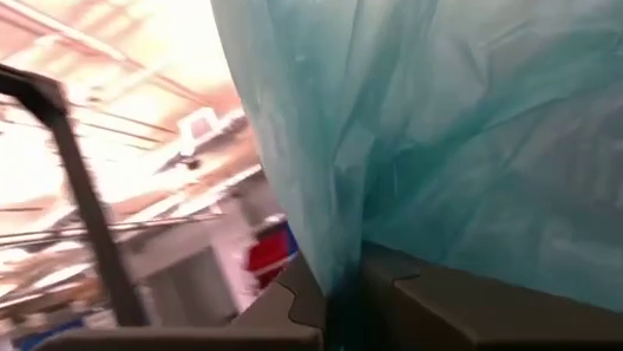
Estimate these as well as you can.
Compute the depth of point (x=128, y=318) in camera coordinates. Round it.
50 cm
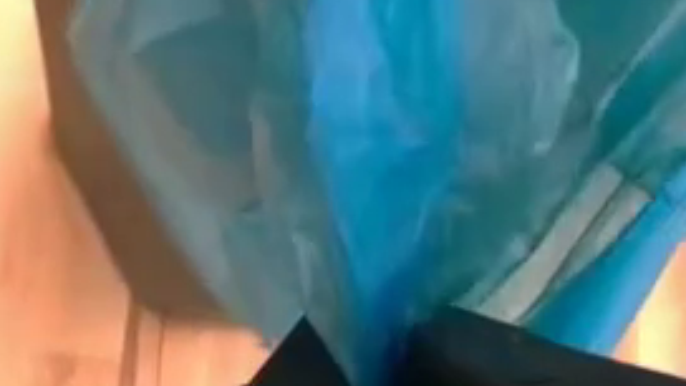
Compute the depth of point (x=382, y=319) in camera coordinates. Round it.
9 cm
